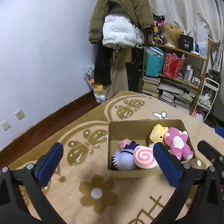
the carpet at 92,197 observed depth = 9 inches
closer: pixel 113,145 or pixel 97,176 = Pixel 97,176
closer to camera (pixel 89,178 vs pixel 28,92) = Pixel 89,178
pixel 116,180 vs pixel 71,114 nearer camera = Pixel 116,180
